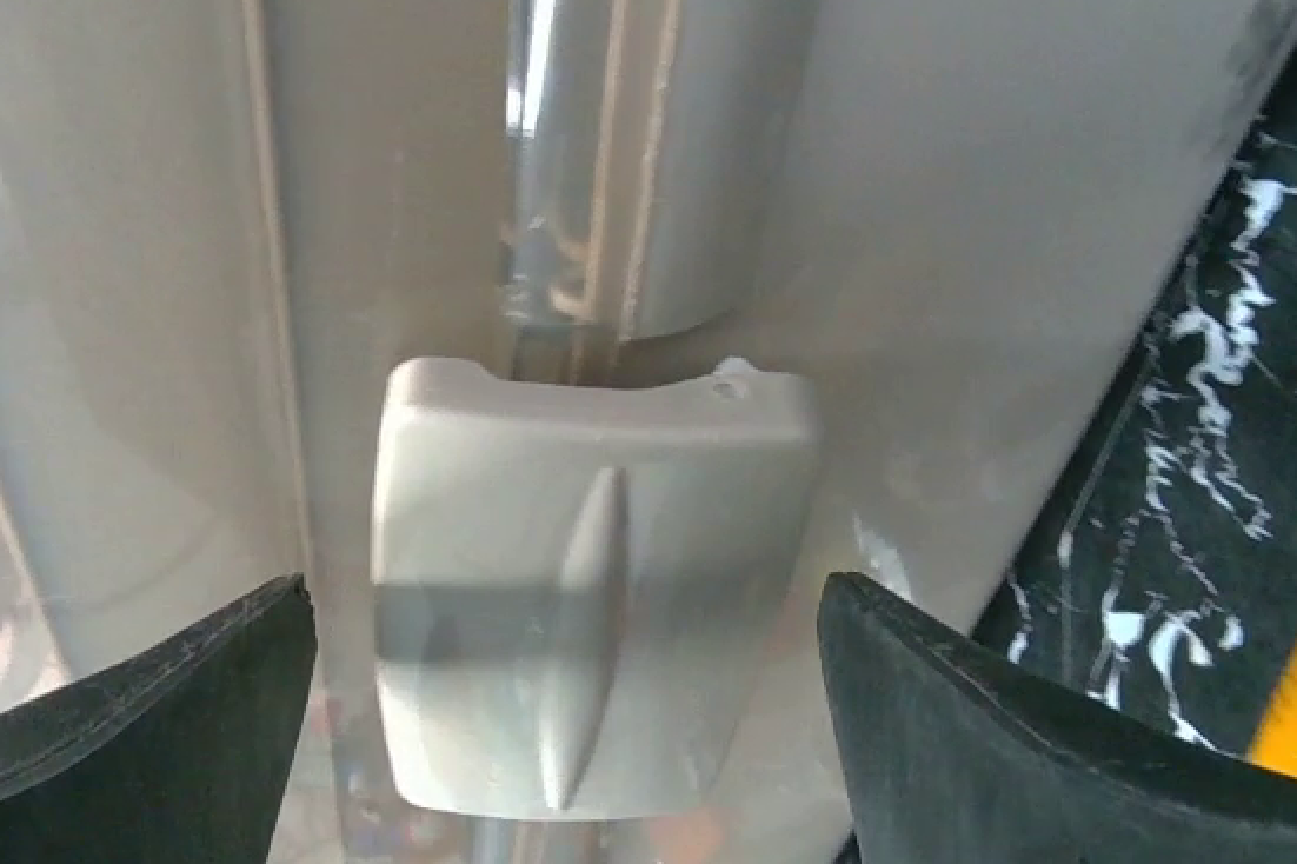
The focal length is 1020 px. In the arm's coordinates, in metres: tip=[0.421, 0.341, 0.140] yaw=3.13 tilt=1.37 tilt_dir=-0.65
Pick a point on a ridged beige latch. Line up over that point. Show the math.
Ridged beige latch: at (587, 665)
Spot straight below the gripper: (1184, 516)
Gap right in the image ≈ 0.014 m (measured in the arm's xy plane; from this camera angle, the point appears left of the landing spot)
Gap up in the image ≈ -0.007 m
Image right, in the arm's axes = (cos(yaw), sin(yaw)) = (cos(3.13), sin(3.13)) = (-1.000, 0.012)
Image up, in the arm's axes = (-sin(yaw), cos(yaw)) = (-0.012, -1.000)
Move = gap right · image right + gap up · image up = 0.014 · (-1.000, 0.012) + (-0.007) · (-0.012, -1.000) = (-0.014, 0.007) m
Target = tip + move = (0.421, 0.341) + (-0.014, 0.007) = (0.407, 0.348) m
Length of the move = √((-0.014)² + 0.007²) = 0.016 m
Lined up to begin with (within 0.02 m)? 0.016 < 0.02, so yes
